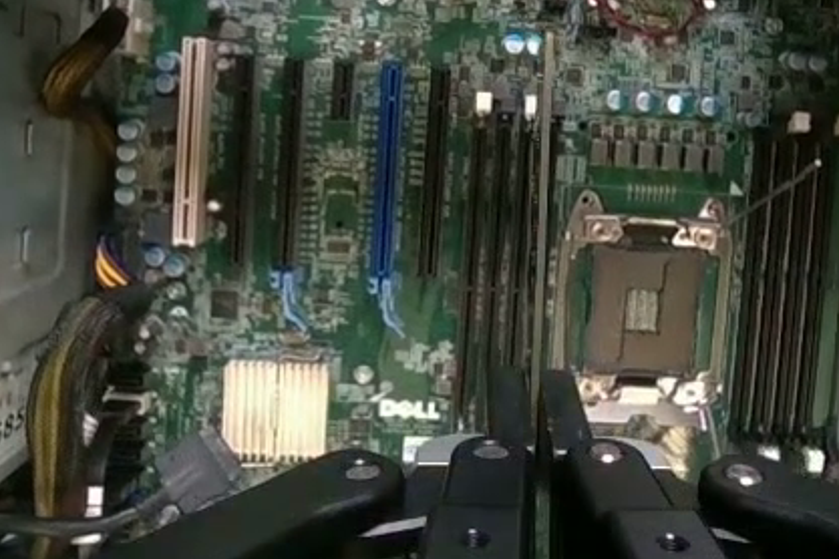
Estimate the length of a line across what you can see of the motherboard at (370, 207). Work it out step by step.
Actual size ≈ 27.9 cm
Endpoints: (115, 212), (750, 202)
Apparent size = √((750 − 115)² + (212 − 202)²) = 635 px
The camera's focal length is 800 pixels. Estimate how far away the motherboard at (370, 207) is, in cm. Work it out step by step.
Distance = focal length × actual size / apparent size = 800 × 27.9 / 635 = 35.1 cm
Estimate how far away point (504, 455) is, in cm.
10.9
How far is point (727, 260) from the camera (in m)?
0.356
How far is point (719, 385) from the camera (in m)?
0.358
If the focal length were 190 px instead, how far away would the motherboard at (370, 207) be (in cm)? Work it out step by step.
Distance = focal length × actual size / apparent size = 190 × 27.9 / 635 = 8.3 cm
